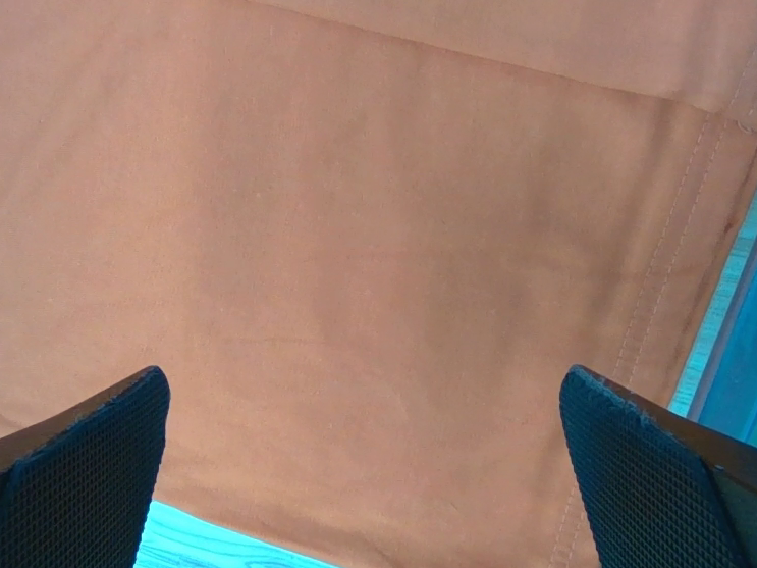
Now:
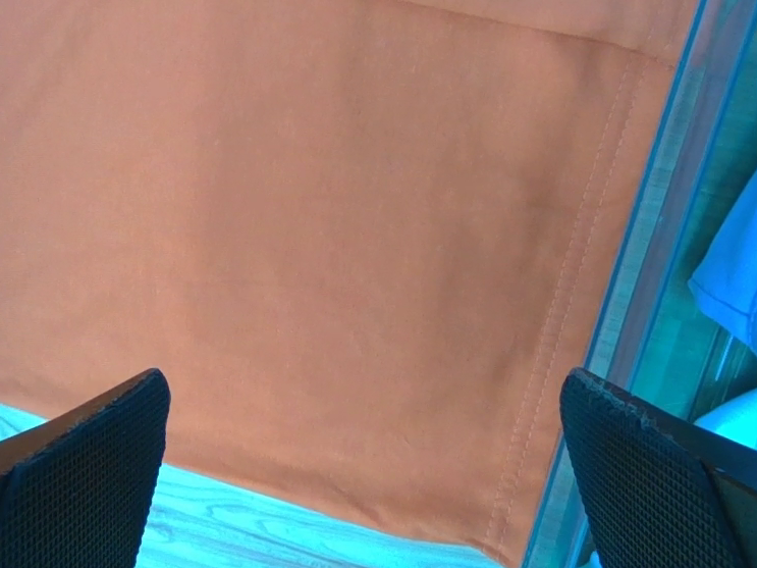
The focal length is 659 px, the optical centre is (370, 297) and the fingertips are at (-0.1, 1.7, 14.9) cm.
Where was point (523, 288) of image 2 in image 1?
[582, 356]
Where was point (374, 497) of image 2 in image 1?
[419, 562]
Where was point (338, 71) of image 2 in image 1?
[389, 125]
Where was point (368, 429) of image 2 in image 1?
[414, 493]
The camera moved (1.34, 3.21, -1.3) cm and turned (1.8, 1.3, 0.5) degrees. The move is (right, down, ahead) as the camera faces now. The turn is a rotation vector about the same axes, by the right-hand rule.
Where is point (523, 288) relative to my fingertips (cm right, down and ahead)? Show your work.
Match in image 1: (582, 356)
Lens distortion: small
Without the rotation = (582, 356) rotated by (-1.8, -1.3, -0.5) degrees = (567, 375)
Parallax in y = 375 - 288 = 87 px
Pixels from centre = 375 - 297 = 78 px
Depth = (focal length * move down - pixels from centre * move ahead) / parallax = (659 * 3.21 - 78 * (-1.3)) / 87 = (2115.39 - (-101.4)) / 87 = 2216.79 / 87 = 25.5 cm
Right of the camera = (x - centre x) * depth / focal length = (523 - 370) * 25.5 / 659 = 5.9 cm
Down from the camera = (y - centre y) * depth / focal length = (288 - 297) * 25.5 / 659 = -0.3 cm
From the fingertips = (right, down, depth) - fingertips = (5.9, -0.3, 25.5) - (-0.1, 1.7, 14.9) = (6.0, -2.0, 10.6) cm
Between the fingers? no
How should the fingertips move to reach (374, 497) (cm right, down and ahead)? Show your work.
Match in image 1: (419, 562)
Lens distortion: small
Without the rotation = (419, 562) rotated by (-1.8, -1.3, -0.5) degrees = (407, 586)
Parallax in y = 586 - 497 = 89 px
Pixels from centre = 586 - 297 = 289 px
Depth = (focal length * move down - pixels from centre * move ahead) / parallax = (659 * 3.21 - 289 * (-1.3)) / 89 = (2115.39 - (-375.7)) / 89 = 2491.09 / 89 = 28.0 cm
Right of the camera = (x - centre x) * depth / focal length = (374 - 370) * 28.0 / 659 = 0.2 cm
Down from the camera = (y - centre y) * depth / focal length = (497 - 297) * 28.0 / 659 = 8.5 cm
From the fingertips = (right, down, depth) - fingertips = (0.2, 8.5, 28.0) - (-0.1, 1.7, 14.9) = (0.3, 6.8, 13.1) cm
Between the fingers? no
